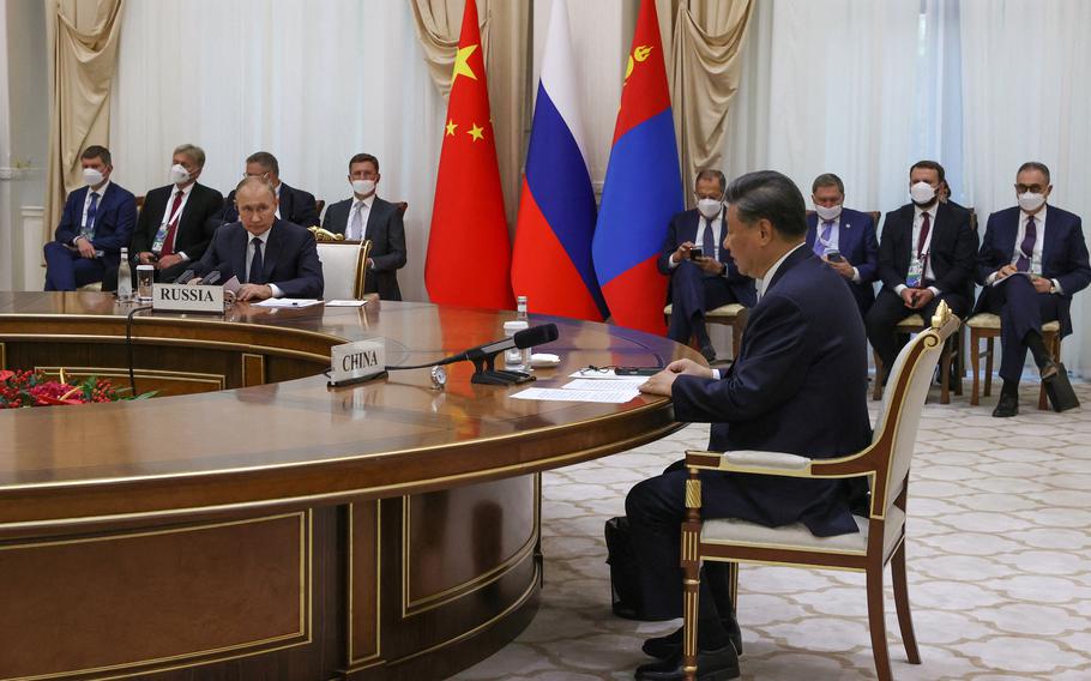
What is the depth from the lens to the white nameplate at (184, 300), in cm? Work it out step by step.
Edges: (152, 297), (224, 299)
True size parallel to the image plane ≈ 26.8 cm
Apparent size = sqrt((224 - 152)^2 + (299 - 297)^2) = 72 px
Focal length ≈ 1230 px
Depth = focal length * true size / apparent size = 1230 * 26.8 / 72 = 457.8 cm
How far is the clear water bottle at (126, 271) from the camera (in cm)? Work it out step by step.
Edges: (122, 248), (125, 301)
True size parallel to the image plane ≈ 21.7 cm
Apparent size = sqrt((125 - 122)^2 + (301 - 248)^2) = 53 px
Depth = focal length * true size / apparent size = 1230 * 21.7 / 53 = 503.6 cm
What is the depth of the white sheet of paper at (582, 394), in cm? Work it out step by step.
Edges: (513, 393), (636, 397)
True size parallel to the image plane ≈ 28.7 cm
Apparent size = sqrt((636 - 513)^2 + (397 - 393)^2) = 123 px
Depth = focal length * true size / apparent size = 1230 * 28.7 / 123 = 287.0 cm
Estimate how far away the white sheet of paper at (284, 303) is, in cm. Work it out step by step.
Edges: (256, 303), (322, 302)
True size parallel to the image plane ≈ 26.0 cm
Apparent size = sqrt((322 - 256)^2 + (303 - 302)^2) = 66 px
Depth = focal length * true size / apparent size = 1230 * 26.0 / 66 = 484.5 cm
